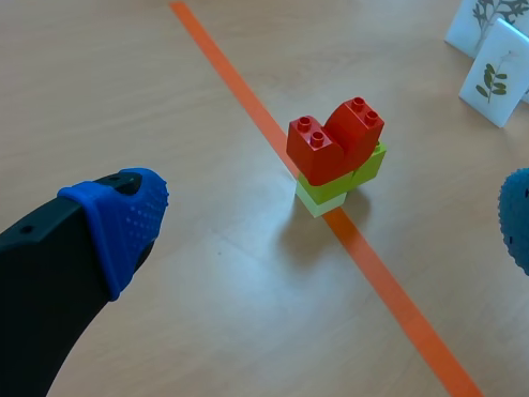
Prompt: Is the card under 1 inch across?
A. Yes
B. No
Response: B

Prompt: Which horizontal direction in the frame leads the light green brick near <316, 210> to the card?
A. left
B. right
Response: B

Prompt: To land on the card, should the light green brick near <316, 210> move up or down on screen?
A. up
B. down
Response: A

